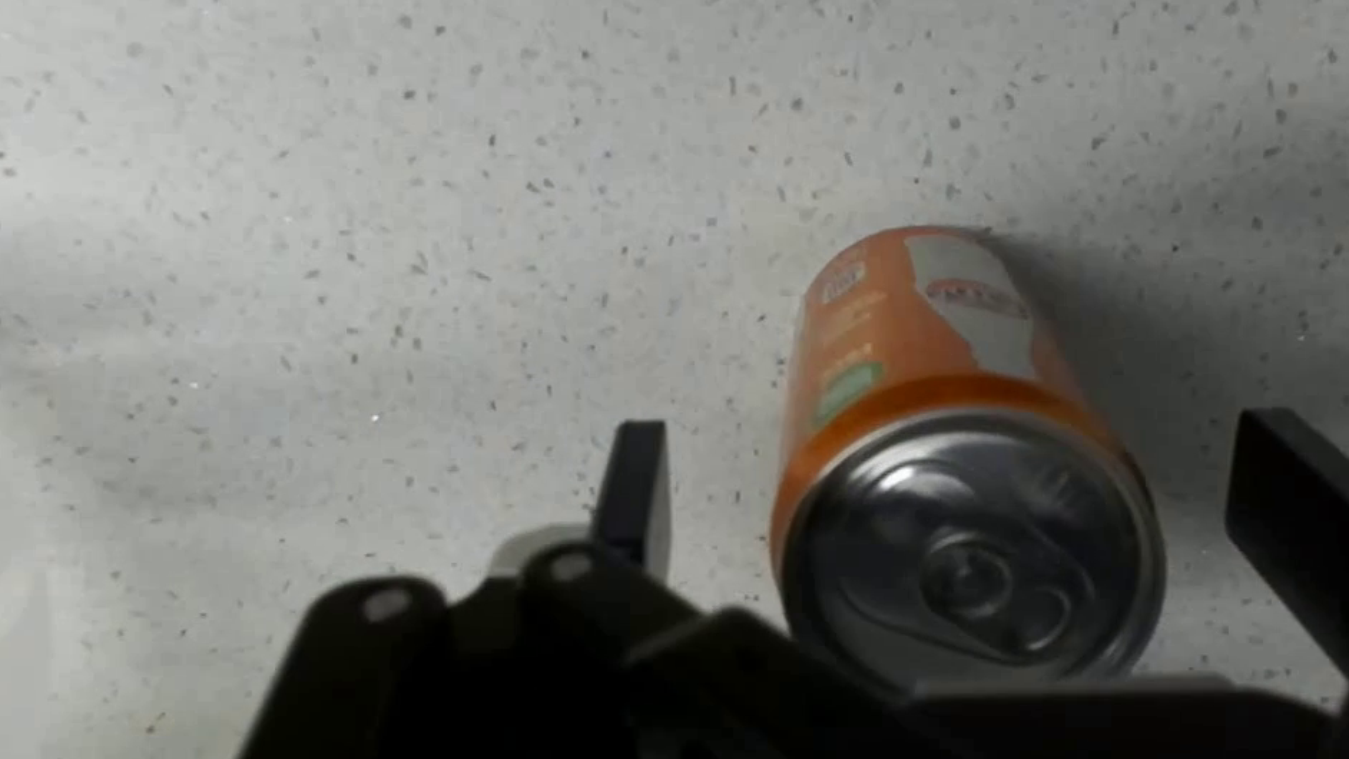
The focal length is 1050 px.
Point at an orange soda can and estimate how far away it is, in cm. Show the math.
Position in the image: (960, 457)
Endpoints: (781, 471), (1120, 442)
Size in pixels = sqrt((1120 - 781)^2 + (471 - 442)^2) = 340 px
True size: about 4.6 cm
Distance = focal length * true size / size in pixels = 1050 * 4.6 / 340 = 14.2 cm
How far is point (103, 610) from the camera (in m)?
0.288
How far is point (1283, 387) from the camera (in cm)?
24.7
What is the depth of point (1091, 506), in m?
0.139
